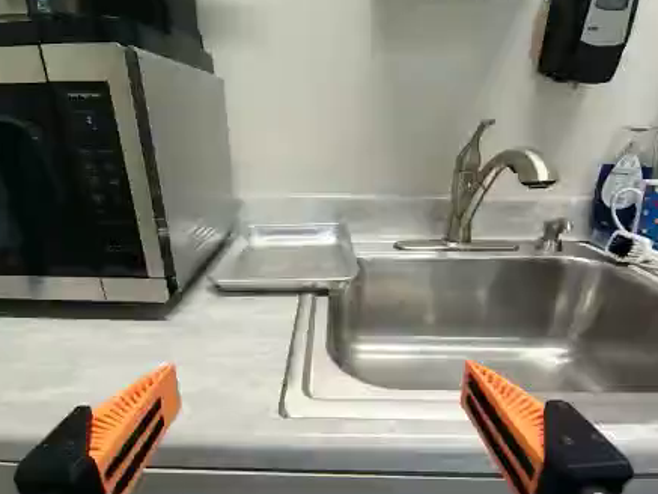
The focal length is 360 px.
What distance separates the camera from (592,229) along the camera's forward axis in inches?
33.10

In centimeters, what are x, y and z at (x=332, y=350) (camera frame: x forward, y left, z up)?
(43.4, -0.3, -12.8)

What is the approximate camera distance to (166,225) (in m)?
0.45

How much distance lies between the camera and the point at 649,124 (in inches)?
31.83

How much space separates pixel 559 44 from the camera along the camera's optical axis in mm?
721

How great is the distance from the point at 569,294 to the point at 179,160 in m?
0.76

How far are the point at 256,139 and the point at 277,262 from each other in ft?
1.00

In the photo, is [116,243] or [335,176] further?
[335,176]

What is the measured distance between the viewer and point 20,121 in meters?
0.39

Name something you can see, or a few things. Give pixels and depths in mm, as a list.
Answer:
- sink [544, 309]: 751 mm
- faucet [472, 192]: 707 mm
- microwave [48, 170]: 410 mm
- shallow metal tray [285, 258]: 692 mm

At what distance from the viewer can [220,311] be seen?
1.665 feet

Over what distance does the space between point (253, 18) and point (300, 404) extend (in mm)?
726

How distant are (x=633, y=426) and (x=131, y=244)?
1.838ft

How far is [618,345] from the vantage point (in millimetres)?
649

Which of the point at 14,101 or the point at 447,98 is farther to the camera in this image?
the point at 447,98

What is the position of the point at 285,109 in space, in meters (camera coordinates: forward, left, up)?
(0.789, 0.093, 0.285)

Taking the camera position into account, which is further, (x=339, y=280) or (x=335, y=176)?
(x=335, y=176)

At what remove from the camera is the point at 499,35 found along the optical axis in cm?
76.5
